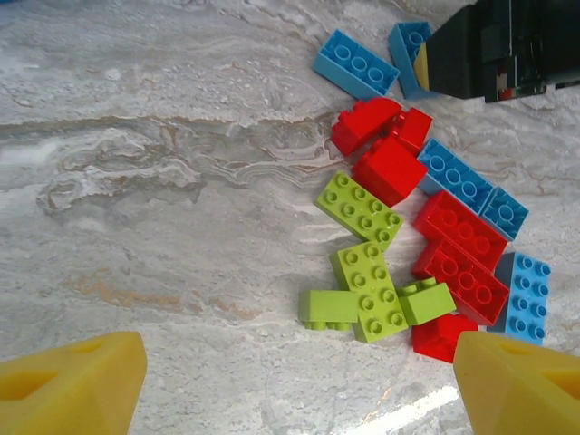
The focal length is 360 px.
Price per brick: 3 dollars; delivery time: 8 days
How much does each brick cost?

3 dollars

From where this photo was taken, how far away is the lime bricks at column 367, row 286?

0.241 metres

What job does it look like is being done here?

Sorting or picking up toy bricks

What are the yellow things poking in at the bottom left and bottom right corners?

They look like the yellow fingers of the gripper carrying the camera.

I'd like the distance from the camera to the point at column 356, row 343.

0.248 metres

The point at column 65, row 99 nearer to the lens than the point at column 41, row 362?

no

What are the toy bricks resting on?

They are resting on a grey, marble-patterned surface.

